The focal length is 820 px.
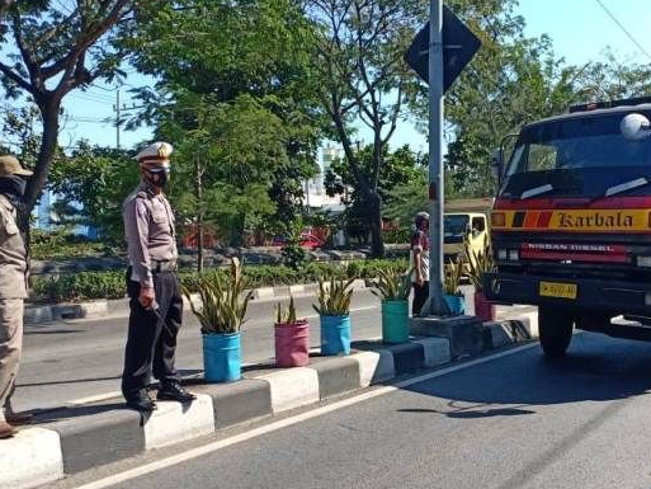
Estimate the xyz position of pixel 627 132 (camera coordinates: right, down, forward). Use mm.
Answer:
(2710, -1003, 7442)

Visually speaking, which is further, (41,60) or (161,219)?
(41,60)

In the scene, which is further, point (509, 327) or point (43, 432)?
point (509, 327)

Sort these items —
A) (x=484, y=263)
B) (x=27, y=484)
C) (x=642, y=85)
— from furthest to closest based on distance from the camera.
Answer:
(x=642, y=85), (x=484, y=263), (x=27, y=484)

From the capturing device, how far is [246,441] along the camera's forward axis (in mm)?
5747

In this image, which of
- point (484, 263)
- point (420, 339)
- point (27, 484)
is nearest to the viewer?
point (27, 484)

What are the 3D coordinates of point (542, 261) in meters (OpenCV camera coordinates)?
(2.15, 0.16, 8.17)

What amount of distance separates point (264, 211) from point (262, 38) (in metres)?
4.33

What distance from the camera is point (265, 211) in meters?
18.5

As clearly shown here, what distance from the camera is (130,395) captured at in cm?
551

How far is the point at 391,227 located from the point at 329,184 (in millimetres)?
3983

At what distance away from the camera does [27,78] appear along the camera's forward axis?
15977 mm

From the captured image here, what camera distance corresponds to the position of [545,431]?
607cm

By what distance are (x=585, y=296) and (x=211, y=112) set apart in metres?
11.4

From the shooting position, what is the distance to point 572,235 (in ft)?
25.8

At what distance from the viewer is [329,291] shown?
8.03 m

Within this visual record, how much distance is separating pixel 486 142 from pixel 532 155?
90.7ft

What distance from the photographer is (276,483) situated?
4856 mm

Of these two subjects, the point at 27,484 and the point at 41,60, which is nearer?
the point at 27,484

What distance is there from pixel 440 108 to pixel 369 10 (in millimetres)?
18605

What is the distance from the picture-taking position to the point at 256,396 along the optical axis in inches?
250

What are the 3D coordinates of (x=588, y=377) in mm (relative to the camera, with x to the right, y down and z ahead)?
(2592, 1316, 8173)

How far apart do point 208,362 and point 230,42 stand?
1026 centimetres
